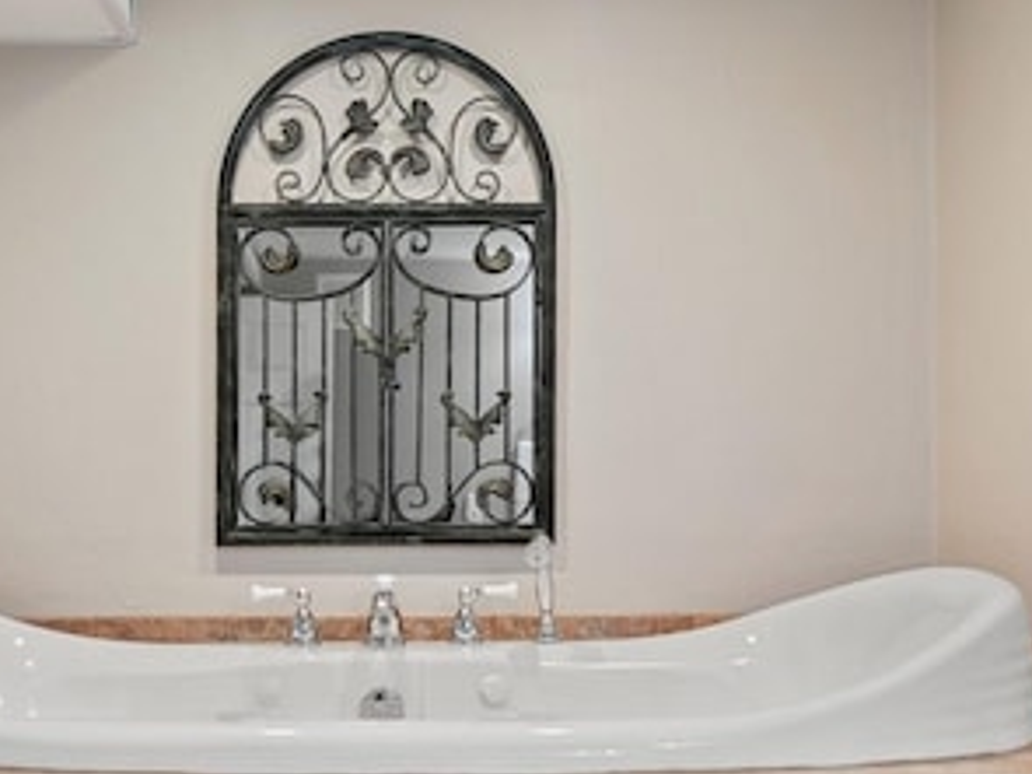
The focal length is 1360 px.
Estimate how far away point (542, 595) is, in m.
2.592
